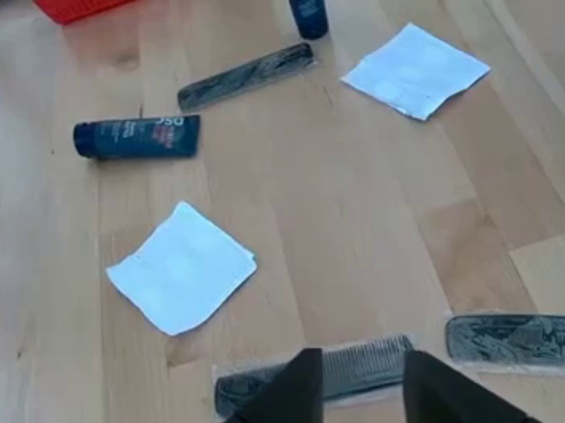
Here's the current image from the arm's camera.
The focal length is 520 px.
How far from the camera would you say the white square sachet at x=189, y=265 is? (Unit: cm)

About 37.8 centimetres

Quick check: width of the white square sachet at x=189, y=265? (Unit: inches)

About 3.2 inches

